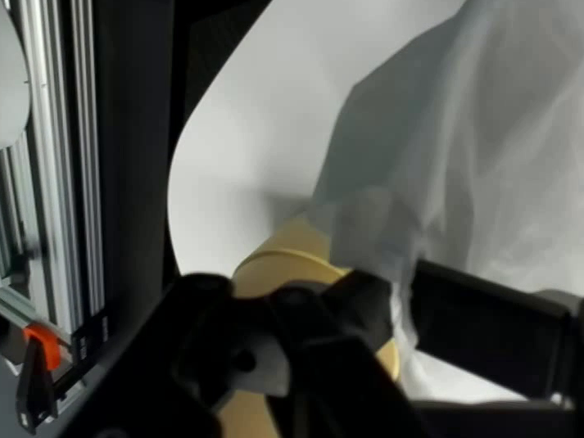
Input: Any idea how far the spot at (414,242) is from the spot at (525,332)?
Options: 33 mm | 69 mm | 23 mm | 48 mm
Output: 48 mm
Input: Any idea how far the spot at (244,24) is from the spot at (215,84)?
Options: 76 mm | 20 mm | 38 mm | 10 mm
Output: 38 mm
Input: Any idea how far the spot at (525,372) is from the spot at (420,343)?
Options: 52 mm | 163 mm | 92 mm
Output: 52 mm
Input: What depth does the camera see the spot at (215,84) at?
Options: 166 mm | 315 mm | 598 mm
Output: 315 mm
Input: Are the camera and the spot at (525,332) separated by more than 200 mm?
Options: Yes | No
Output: No
